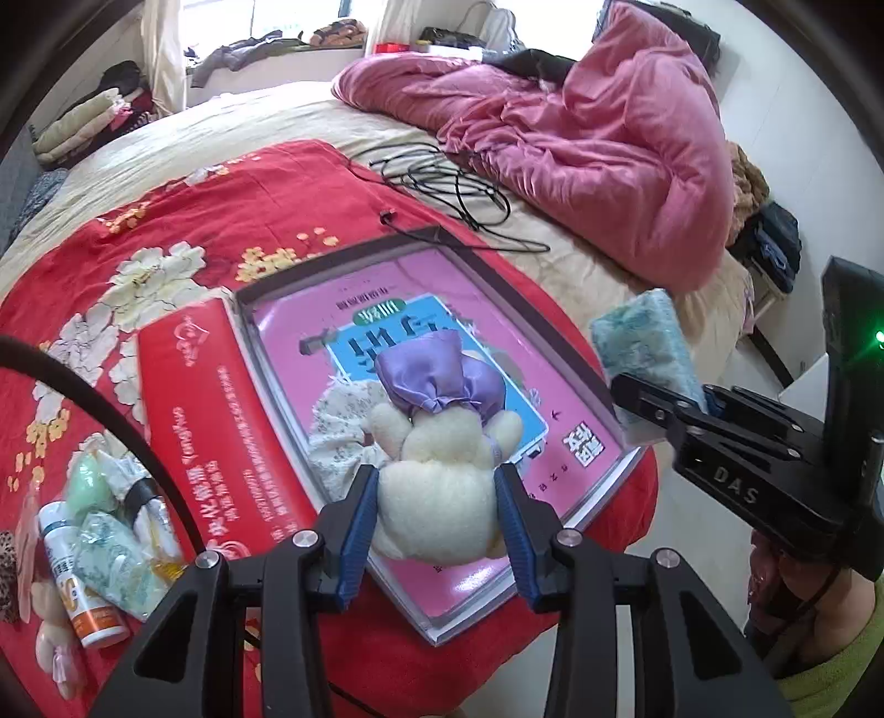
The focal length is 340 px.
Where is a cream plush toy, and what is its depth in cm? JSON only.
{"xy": [446, 429], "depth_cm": 12.4}
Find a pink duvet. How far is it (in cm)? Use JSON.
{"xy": [621, 153], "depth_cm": 35.0}
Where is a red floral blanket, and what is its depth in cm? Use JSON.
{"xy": [253, 215], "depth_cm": 36.1}
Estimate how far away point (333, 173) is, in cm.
45.0
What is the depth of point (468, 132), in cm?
51.8
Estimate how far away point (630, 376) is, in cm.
16.0
